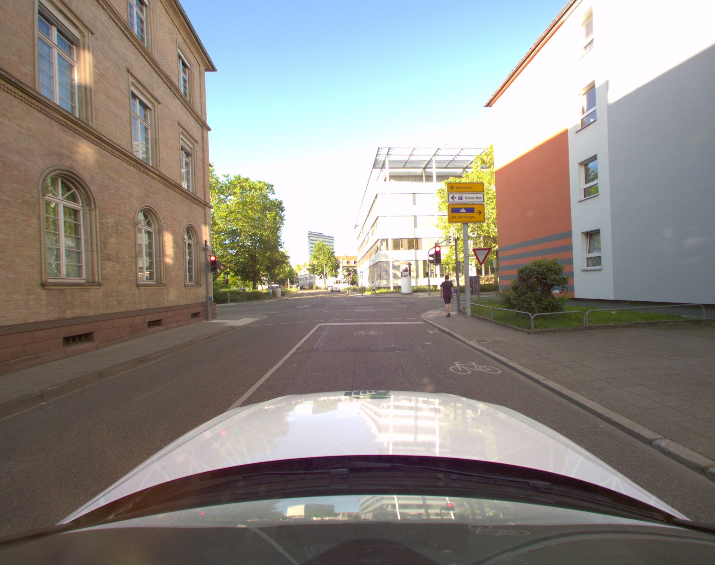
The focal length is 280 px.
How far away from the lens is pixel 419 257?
156 feet

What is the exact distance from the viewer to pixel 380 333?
8.95m

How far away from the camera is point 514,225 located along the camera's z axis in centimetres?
1540

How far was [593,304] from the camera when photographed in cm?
1090

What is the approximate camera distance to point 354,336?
8484 mm

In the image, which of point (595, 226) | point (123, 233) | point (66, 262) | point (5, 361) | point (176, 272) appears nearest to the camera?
point (5, 361)

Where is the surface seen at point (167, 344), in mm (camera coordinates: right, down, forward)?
(-5544, 1805, 8347)

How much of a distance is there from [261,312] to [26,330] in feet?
42.2

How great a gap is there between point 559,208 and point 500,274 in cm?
533

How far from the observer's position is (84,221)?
791cm

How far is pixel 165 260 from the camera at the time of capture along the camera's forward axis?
36.7 feet

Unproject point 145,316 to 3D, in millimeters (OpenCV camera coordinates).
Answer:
(-7241, 1149, 9773)

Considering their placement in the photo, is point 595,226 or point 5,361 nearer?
point 5,361

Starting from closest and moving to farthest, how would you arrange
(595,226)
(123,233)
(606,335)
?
(606,335), (123,233), (595,226)

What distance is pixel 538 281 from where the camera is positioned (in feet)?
28.9

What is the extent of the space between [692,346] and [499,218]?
12.7m

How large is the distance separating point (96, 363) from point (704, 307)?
1549cm

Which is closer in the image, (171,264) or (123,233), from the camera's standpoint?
(123,233)

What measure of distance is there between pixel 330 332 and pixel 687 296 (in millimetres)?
10504

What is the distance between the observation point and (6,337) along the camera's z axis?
5.68 m

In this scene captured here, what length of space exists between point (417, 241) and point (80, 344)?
44.7 m

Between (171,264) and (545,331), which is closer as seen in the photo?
(545,331)

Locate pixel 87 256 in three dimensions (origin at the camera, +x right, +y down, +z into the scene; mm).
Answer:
(-7401, -687, 7891)
